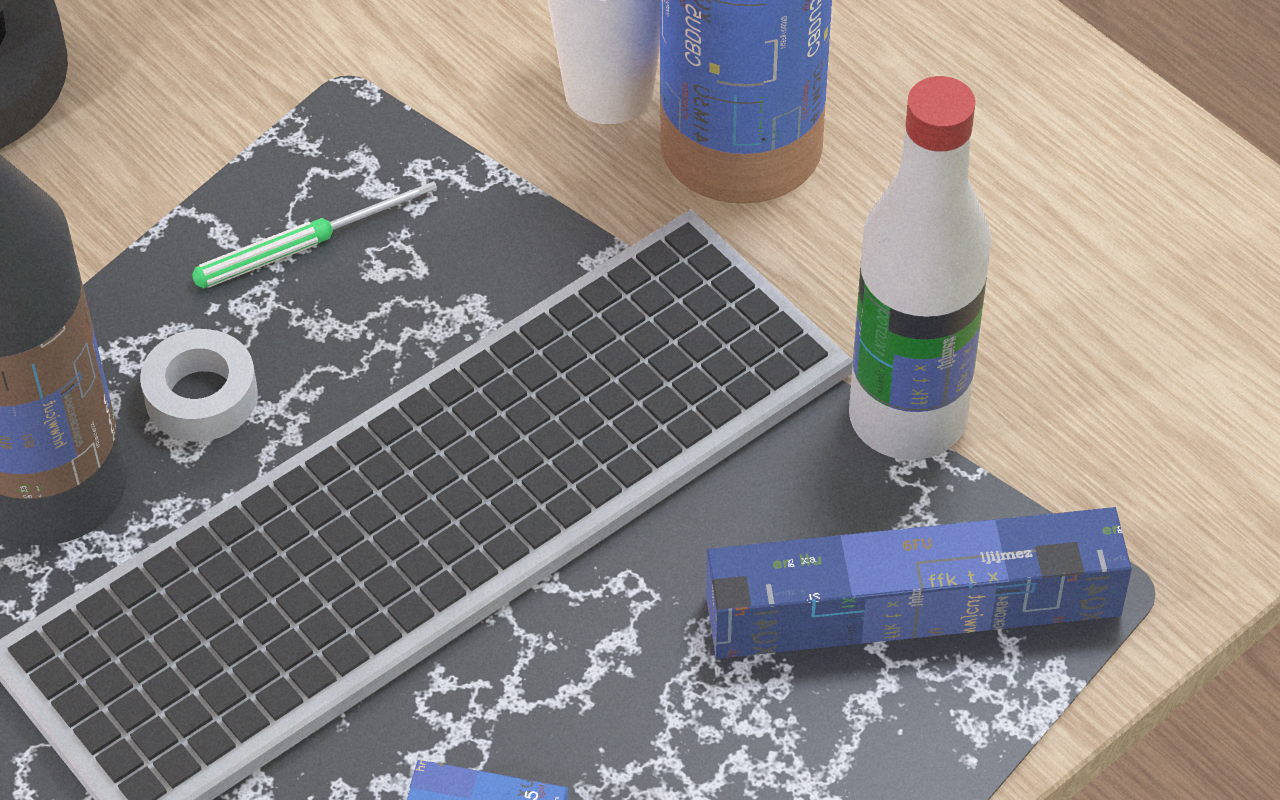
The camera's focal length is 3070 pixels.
How far does the spot at pixel (94, 317) lie from the point of view of this shot? Reply in plain English. Close to 1.58 meters.
Report the depth value at the screwdriver at (287, 243). Reply in plain English. 1.60 meters, roughly.
Could you estimate how far the bottle at (922, 285) is from the camera? Reply in plain English. The camera is 1.42 meters from the bottle at (922, 285).
